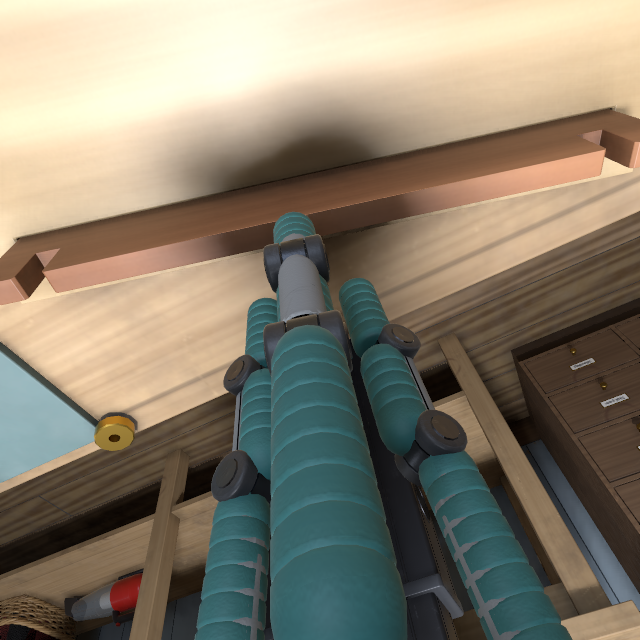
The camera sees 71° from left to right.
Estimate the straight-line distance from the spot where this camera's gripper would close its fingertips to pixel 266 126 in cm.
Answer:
10.3

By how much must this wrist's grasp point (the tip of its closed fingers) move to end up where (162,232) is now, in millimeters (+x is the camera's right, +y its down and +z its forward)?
(-72, -33, 40)

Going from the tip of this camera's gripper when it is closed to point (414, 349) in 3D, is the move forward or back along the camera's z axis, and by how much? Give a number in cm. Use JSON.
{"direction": "back", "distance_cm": 2.2}

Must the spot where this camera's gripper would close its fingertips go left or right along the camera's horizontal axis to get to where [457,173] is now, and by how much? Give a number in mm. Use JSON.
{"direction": "right", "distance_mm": 69}

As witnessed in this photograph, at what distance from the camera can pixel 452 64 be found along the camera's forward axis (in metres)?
0.217

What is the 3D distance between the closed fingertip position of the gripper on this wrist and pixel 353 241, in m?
0.128

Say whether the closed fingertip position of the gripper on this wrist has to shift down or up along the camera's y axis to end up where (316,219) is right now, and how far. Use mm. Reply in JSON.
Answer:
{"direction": "up", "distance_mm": 37}

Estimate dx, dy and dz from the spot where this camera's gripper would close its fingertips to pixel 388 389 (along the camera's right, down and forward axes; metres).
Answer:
(0.025, 0.030, -0.040)

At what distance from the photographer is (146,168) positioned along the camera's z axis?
9.06 inches

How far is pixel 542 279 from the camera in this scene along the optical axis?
4.489ft

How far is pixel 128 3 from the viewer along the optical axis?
19.0 centimetres

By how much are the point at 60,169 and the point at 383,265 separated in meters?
0.197

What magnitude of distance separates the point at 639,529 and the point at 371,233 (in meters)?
1.095

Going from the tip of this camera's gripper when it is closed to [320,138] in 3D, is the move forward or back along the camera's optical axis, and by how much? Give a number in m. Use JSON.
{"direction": "forward", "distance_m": 0.055}

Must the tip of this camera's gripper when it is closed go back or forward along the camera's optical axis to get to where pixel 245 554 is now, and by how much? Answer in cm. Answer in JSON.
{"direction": "back", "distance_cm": 6.6}

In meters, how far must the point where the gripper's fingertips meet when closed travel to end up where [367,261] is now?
0.136

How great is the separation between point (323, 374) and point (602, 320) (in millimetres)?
1651

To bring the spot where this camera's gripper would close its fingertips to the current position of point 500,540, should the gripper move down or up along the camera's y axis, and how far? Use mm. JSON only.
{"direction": "down", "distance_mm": 60}

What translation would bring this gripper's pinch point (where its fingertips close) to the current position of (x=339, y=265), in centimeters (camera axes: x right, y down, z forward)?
(1.8, -2.8, 12.7)

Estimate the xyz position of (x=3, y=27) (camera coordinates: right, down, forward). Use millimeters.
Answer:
(-135, -125, 190)
